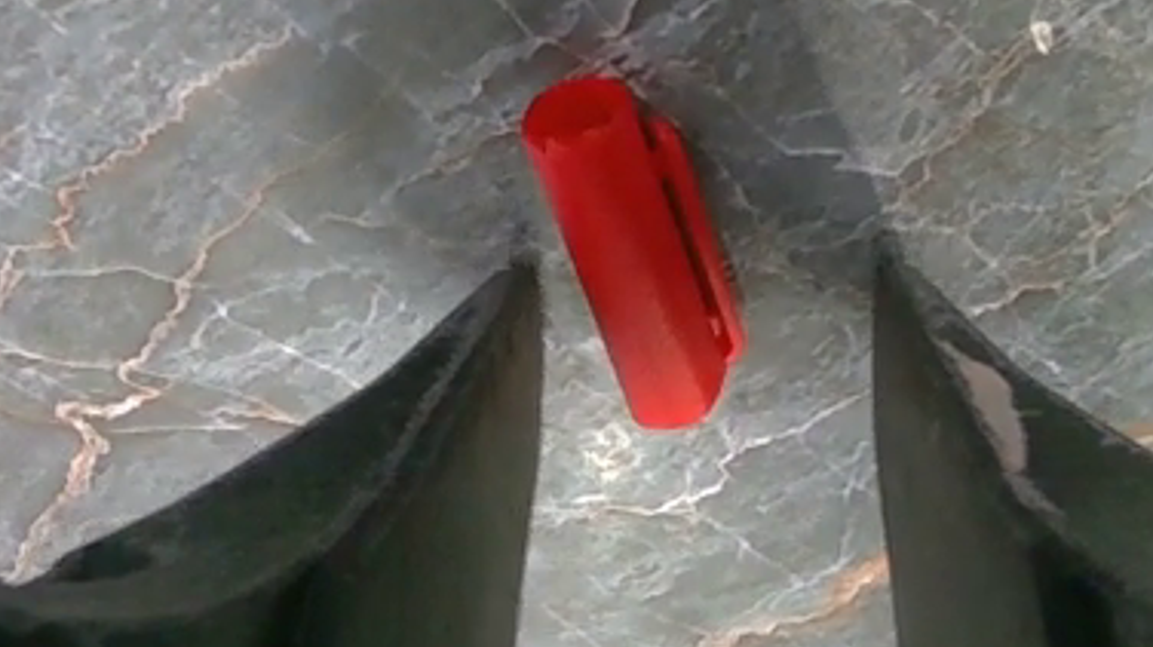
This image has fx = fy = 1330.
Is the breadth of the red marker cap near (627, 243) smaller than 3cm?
yep
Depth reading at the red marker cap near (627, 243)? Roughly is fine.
approx. 13cm
